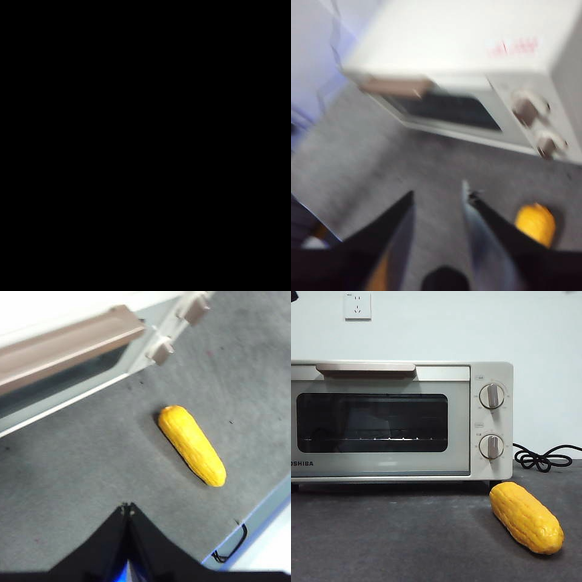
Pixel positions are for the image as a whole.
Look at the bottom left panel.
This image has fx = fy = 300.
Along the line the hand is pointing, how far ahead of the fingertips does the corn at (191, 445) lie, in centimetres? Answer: approx. 28.8 centimetres
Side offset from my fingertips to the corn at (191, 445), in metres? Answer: right: 0.087 metres
